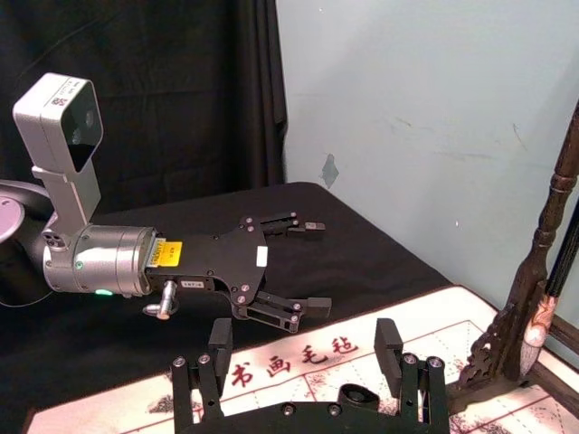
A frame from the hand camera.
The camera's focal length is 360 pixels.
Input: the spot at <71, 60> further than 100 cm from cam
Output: no
